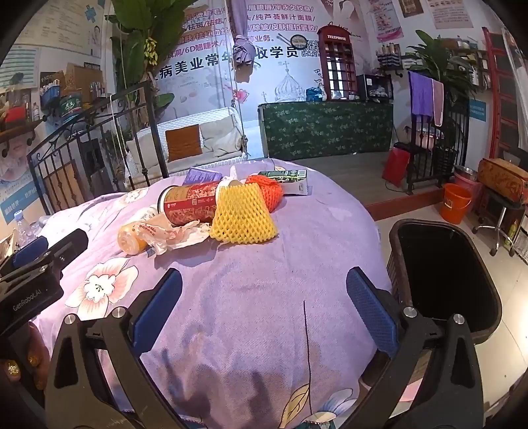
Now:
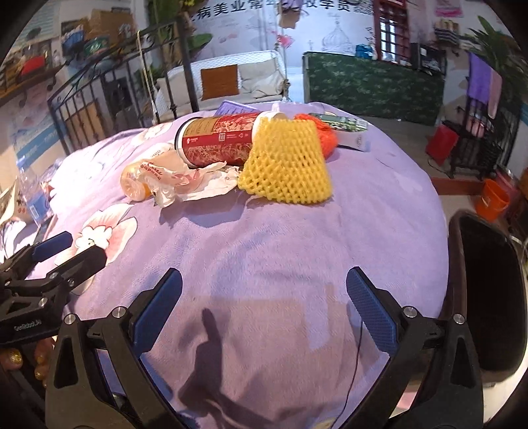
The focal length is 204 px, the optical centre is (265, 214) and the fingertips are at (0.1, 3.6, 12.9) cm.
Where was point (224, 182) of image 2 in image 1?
[200, 234]
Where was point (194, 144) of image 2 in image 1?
[174, 208]
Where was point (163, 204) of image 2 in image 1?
[159, 252]
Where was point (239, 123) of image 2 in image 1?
[205, 190]
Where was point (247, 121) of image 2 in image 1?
[211, 189]
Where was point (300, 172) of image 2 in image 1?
[251, 221]
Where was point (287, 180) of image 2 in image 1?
[243, 228]
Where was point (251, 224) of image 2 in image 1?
[222, 260]
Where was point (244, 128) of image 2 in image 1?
[209, 194]
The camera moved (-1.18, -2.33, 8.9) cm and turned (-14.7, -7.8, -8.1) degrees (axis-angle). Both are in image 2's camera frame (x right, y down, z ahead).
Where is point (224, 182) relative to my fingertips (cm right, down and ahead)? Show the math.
In image 1: (200, 234)
Lens distortion: small
Corrected for the turn = (200, 234) rotated by (14.7, 7.8, 8.1) degrees = (230, 174)
Disparity in y = 174 - 182 = -8 px, too small to triangulate
Estimated depth: about 21.0 cm
Right of the camera = (x - centre x) * depth / focal length = (224 - 265) * 21.0 / 204 = -4.2 cm
Down from the camera = (y - centre y) * depth / focal length = (182 - 214) * 21.0 / 204 = -3.3 cm
Offset = (right, down, depth) - fingertips = (-4.2, -3.3, 21.0) - (0.1, 3.6, 12.9) = (-4.3, -6.9, 8.1) cm
Between the fingers? no
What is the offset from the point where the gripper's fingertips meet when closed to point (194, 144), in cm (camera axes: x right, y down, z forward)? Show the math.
In image 1: (174, 208)
Lens distortion: too large to triangulate
Estimated depth: about 26.8 cm
Right of the camera: about -10.2 cm
Down from the camera: about -10.0 cm
Offset = (right, down, depth) - fingertips = (-10.2, -10.0, 26.8) - (0.1, 3.6, 12.9) = (-10.3, -13.6, 13.9) cm
Between the fingers? no
